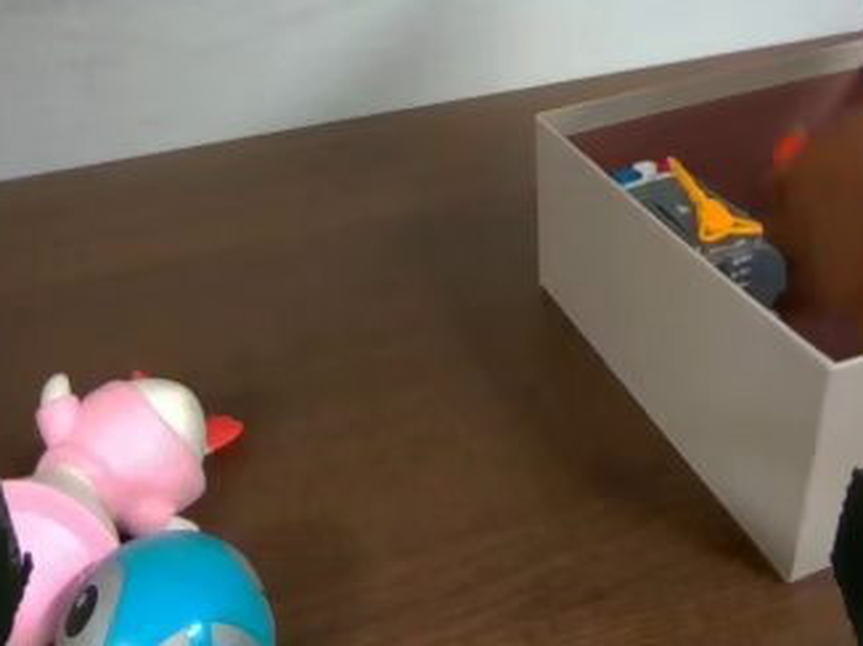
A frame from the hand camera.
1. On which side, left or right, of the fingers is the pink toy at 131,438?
Left.
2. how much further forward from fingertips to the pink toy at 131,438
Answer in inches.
Roughly 6.6 in.
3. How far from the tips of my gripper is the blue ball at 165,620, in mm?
Roughly 160 mm.
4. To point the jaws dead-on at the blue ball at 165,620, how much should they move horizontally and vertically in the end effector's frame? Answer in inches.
2.7 in to the left / 4.7 in down.
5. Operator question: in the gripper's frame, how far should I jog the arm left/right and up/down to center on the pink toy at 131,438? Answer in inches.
4.2 in to the left / 5.2 in down.
